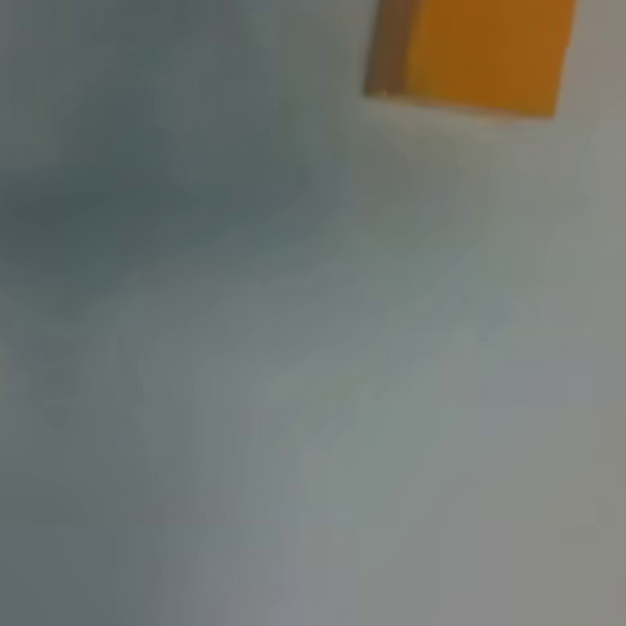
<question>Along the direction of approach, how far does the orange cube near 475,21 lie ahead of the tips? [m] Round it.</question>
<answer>About 0.19 meters.</answer>
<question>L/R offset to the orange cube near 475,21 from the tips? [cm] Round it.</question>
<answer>6 centimeters right, more or less.</answer>
